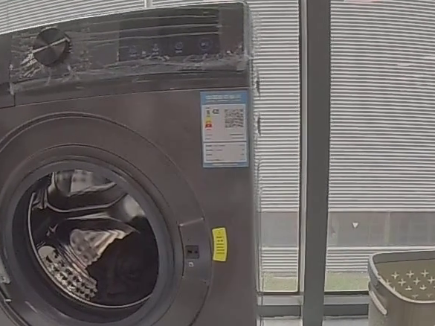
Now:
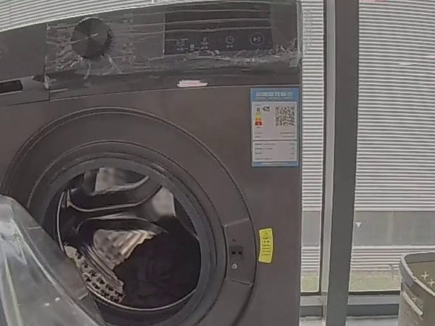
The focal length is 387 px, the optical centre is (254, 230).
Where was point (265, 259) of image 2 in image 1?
[220, 258]
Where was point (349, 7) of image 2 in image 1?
[323, 8]
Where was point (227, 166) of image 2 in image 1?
[180, 167]
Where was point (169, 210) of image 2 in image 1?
[139, 210]
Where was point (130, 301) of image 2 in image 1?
[100, 298]
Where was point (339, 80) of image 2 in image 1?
[312, 82]
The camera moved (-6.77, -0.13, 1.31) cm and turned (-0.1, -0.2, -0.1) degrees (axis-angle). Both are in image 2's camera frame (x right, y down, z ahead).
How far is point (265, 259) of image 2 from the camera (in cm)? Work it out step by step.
In image 1: (220, 258)
Lens distortion: small
With the camera's turn undone = (220, 258) rotated by (0.1, 0.2, 0.1) degrees = (221, 257)
Disparity in x = 221 − 265 = -44 px
Pixels from centre = 221 − 254 = -33 px
Depth = (focal length × move right − pixels from centre × move ahead) ÷ disparity = (387 × (-6.77) − (-33) × 1.31) ÷ (-44) = (-2619.99 − (-43.23)) ÷ (-44) = -2576.76 ÷ (-44) = 58.6 cm
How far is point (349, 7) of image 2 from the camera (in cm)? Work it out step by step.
In image 1: (323, 8)
Lens distortion: too large to triangulate
Depth by eye ≈ 90.6 cm
